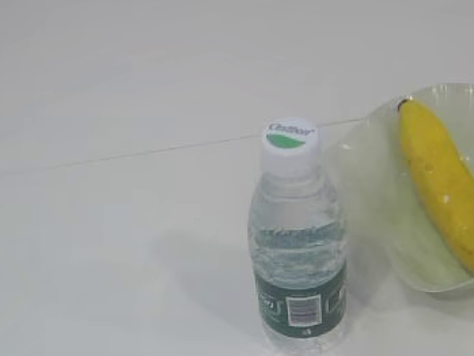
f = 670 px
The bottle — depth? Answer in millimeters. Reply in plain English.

Roughly 361mm.

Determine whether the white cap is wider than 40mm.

no

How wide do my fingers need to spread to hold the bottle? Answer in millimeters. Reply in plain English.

54mm or so.

